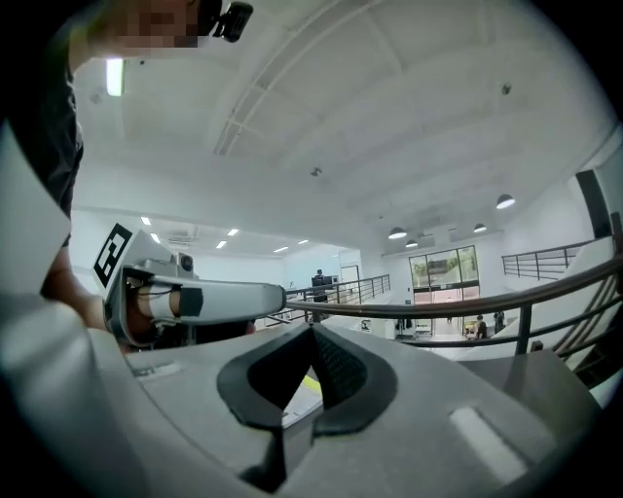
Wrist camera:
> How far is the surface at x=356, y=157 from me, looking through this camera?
About 277.2 cm.
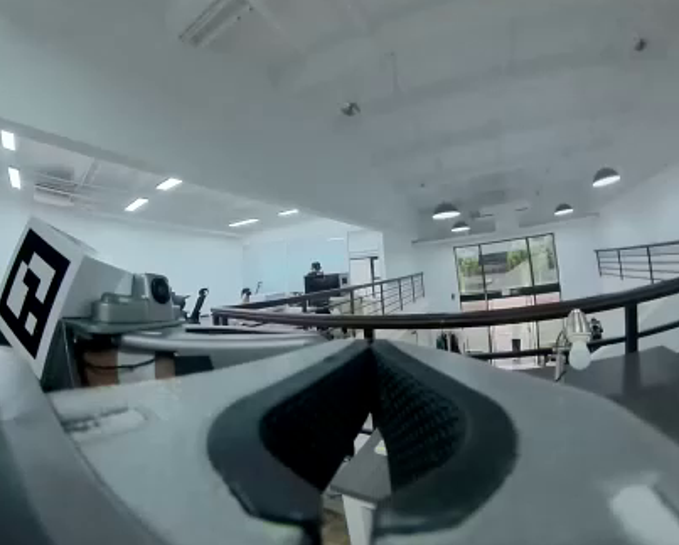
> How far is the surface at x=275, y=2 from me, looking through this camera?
About 142.7 cm.
